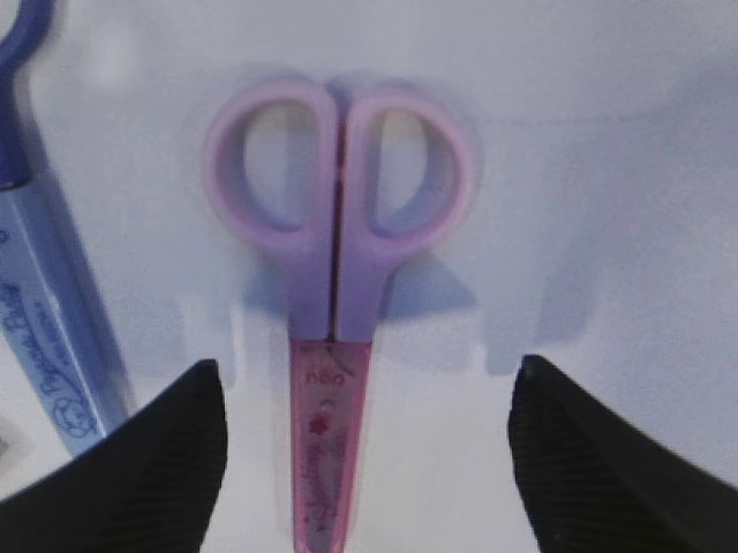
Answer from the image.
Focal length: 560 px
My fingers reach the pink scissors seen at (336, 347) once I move 6 mm left, 4 mm up and 4 mm forward.
